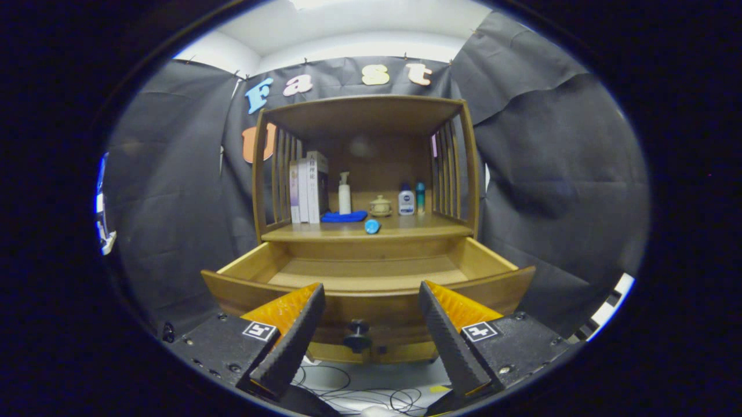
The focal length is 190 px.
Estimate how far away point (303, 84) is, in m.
0.920
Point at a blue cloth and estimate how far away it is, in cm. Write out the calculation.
Location: (333, 218)
Edges: (321, 217), (366, 216)
Apparent span = √((366 − 321)² + (217 − 216)²) = 45 px
Actual span ≈ 15.1 cm
Depth = focal length × actual span / apparent span = 190 × 15.1 / 45 = 63.8 cm
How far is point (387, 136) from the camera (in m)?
0.701
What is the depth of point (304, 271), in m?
0.449
